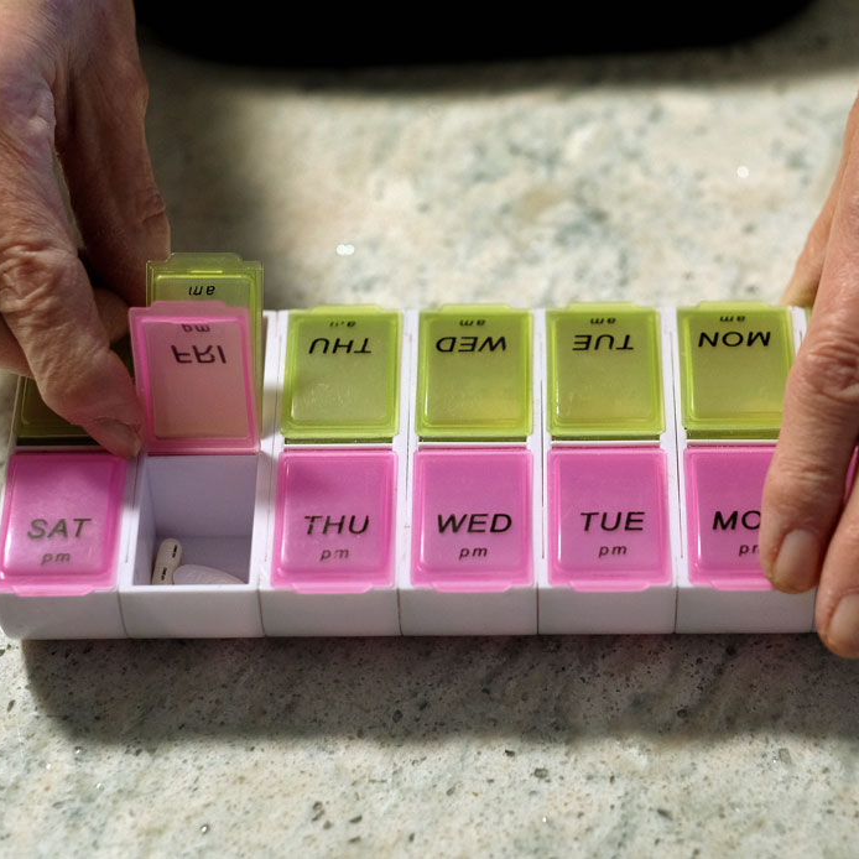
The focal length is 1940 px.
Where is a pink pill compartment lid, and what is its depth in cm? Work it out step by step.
Location: (194, 378)
Opposite edges: (177, 301), (213, 452)
Apparent size = √((213 - 177)² + (452 - 301)²) = 155 px
Real size ≈ 3.4 cm
Depth = focal length × real size / apparent size = 1940 × 3.4 / 155 = 42.6 cm
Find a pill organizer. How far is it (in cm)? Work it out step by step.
Location: (410, 473)
Opposite edges: (4, 492), (770, 453)
Apparent size = √((770 - 4)² + (492 - 453)²) = 767 px
Real size ≈ 17.1 cm
Depth = focal length × real size / apparent size = 1940 × 17.1 / 767 = 43.3 cm
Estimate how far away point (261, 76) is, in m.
0.553
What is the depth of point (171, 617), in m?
0.427
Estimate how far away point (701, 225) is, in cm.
51.8
